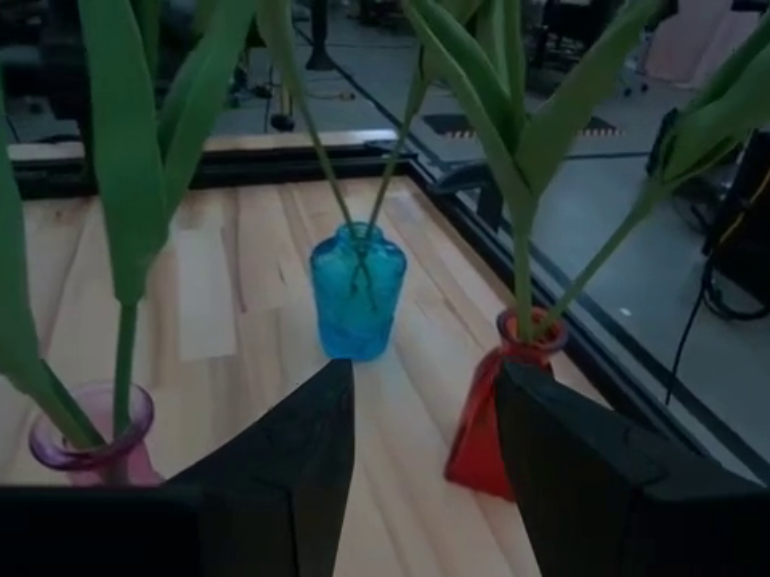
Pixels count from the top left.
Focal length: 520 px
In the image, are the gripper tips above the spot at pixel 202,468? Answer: yes
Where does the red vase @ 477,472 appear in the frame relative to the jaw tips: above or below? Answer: below
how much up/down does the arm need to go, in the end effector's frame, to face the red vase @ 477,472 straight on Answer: 15.1cm down
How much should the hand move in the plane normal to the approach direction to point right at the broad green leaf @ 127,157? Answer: 7.2cm left, then 4.1cm up
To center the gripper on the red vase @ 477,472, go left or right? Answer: right
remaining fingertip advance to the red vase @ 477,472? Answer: approximately 15.1cm
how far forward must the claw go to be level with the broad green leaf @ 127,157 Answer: approximately 3.4cm
